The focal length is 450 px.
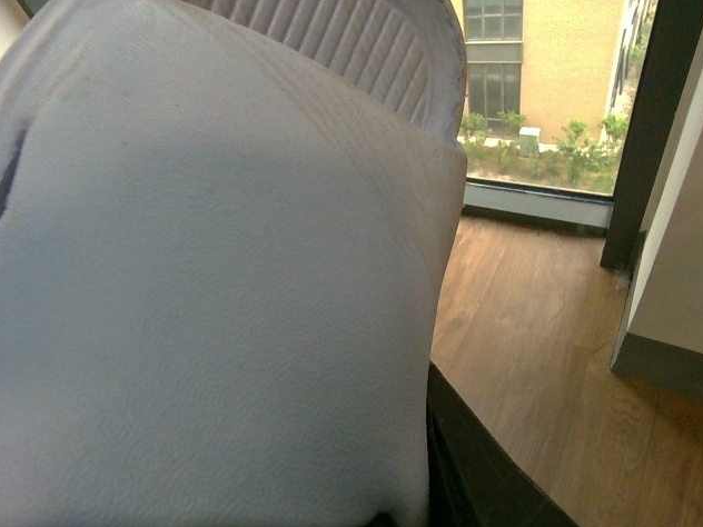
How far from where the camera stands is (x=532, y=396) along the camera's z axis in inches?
27.52

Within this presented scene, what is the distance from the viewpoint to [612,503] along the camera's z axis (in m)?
0.570

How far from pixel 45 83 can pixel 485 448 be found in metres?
0.088

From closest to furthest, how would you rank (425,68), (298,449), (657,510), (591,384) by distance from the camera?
(298,449) → (425,68) → (657,510) → (591,384)

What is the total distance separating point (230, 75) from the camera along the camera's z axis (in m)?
0.068

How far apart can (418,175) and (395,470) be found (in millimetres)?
48

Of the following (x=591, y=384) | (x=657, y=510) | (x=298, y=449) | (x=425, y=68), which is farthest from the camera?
(x=591, y=384)

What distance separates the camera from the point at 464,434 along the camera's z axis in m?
0.071

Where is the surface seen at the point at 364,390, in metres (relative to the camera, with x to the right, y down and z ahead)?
(0.002, 0.019, 0.066)

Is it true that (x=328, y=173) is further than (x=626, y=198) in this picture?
No

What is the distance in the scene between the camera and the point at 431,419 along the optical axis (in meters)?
0.071

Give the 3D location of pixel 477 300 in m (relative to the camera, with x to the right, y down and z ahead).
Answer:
(0.249, 0.074, 0.873)

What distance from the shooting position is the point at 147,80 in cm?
6.7

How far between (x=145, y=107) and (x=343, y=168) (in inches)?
1.22

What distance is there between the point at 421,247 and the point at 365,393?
2.5 cm

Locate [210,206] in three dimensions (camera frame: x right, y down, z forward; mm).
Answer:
(-20, -8, 64)

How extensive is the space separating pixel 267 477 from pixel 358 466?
0.042 feet

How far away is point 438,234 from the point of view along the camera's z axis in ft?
0.260

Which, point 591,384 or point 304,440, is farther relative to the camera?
point 591,384

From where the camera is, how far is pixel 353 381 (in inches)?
2.56

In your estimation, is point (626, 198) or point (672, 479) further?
point (626, 198)

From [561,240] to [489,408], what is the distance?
427 millimetres

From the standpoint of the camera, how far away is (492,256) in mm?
948
